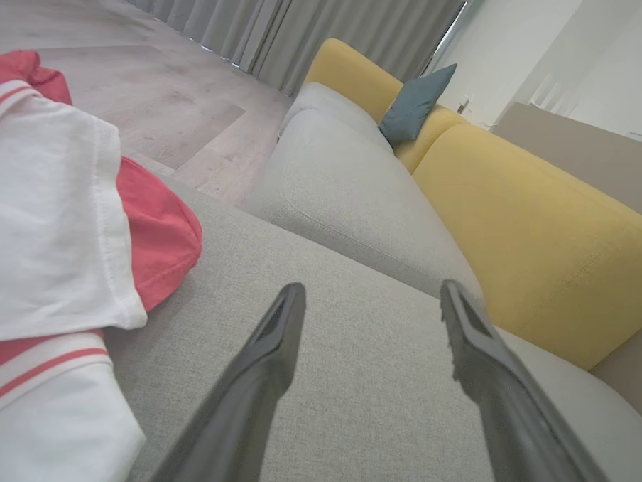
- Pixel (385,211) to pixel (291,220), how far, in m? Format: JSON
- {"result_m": 0.246}
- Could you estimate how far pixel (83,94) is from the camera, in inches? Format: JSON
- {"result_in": 55.1}
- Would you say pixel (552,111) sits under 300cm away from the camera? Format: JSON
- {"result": true}
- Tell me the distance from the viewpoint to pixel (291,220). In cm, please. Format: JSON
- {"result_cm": 65.2}
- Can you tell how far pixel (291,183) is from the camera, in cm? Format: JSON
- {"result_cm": 72.7}
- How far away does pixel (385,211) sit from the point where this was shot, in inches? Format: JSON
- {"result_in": 31.1}
